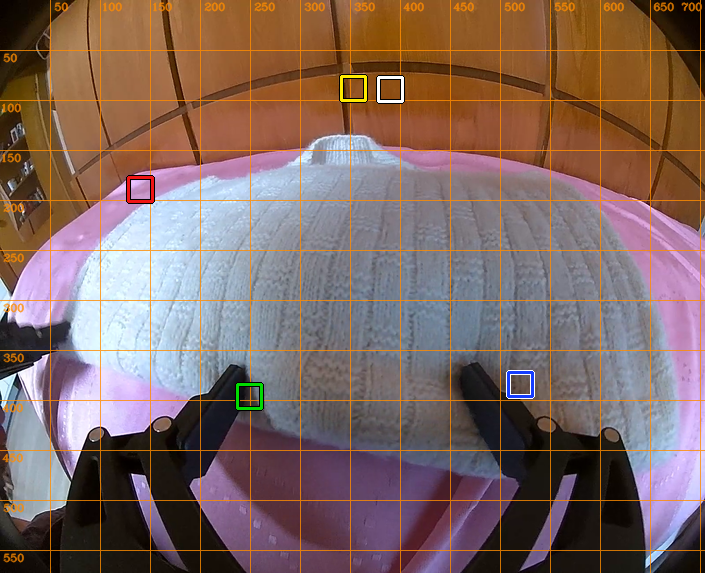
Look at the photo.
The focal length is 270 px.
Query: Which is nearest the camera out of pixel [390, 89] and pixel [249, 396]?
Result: pixel [249, 396]
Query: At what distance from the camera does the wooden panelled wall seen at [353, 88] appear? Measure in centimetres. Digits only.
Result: 38.7
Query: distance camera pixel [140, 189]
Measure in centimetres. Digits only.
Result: 44.0
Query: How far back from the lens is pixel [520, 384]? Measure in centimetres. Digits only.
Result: 9.7
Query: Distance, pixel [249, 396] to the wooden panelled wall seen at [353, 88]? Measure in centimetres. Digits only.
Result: 51.1
